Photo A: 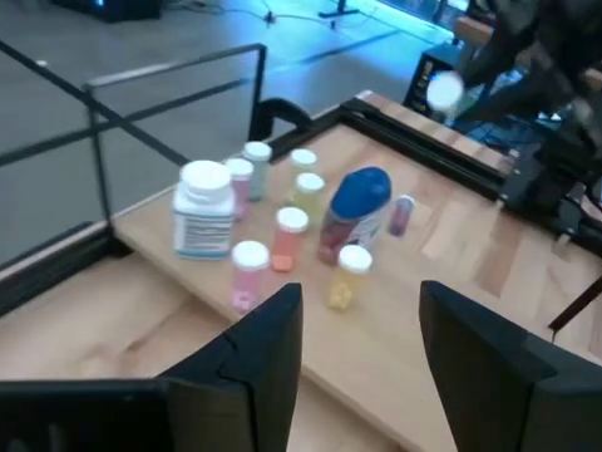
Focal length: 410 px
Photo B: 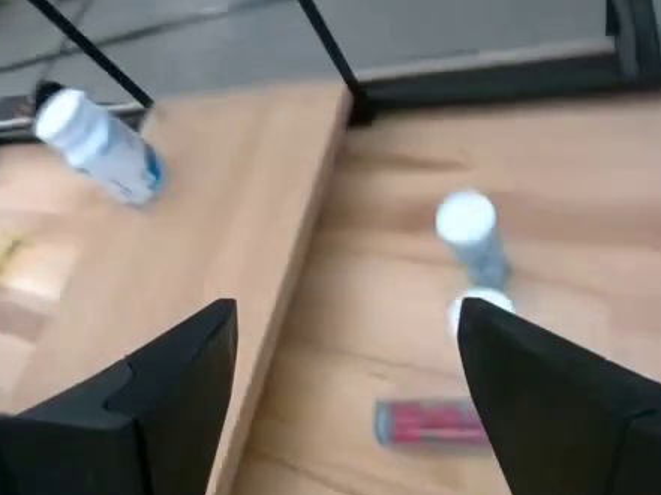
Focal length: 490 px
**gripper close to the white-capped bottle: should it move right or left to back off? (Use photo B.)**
Left

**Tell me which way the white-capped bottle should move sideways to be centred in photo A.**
Right

